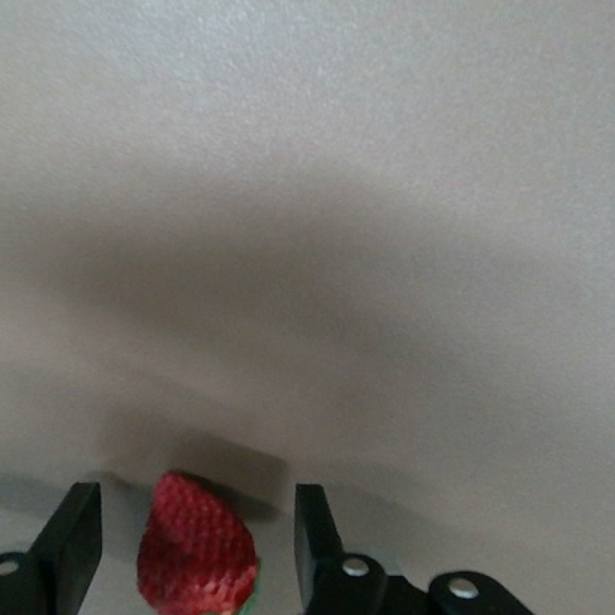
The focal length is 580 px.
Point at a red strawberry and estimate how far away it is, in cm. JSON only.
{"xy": [198, 555], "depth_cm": 13.9}
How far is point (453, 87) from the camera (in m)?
0.131
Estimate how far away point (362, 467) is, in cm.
15.8
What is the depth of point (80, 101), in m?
0.133
